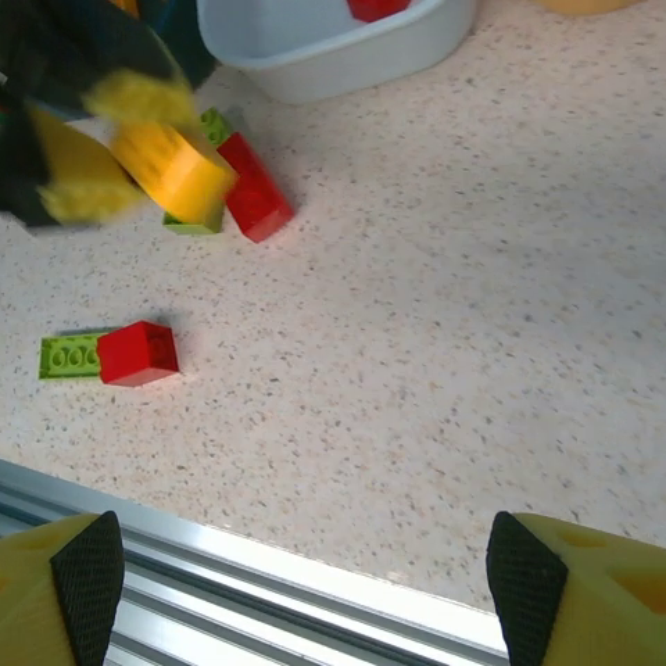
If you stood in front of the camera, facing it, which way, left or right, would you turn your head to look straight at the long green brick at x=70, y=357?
Right.
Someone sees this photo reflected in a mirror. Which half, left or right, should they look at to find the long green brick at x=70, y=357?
Right.
